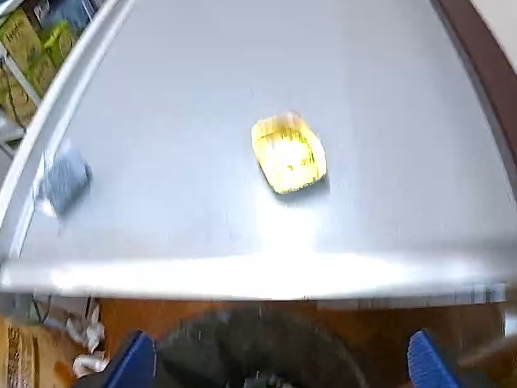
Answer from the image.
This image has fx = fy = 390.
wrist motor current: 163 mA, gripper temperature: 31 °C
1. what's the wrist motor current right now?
the wrist motor current is 163 mA.
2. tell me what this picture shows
a blurry view of a pale grey tabletop with a small yellow item and a greyish item on it, and blue gripper tips along the bottom edge.
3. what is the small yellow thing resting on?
the pale grey tabletop
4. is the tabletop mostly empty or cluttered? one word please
empty
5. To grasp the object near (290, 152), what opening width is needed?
4.0 centimetres
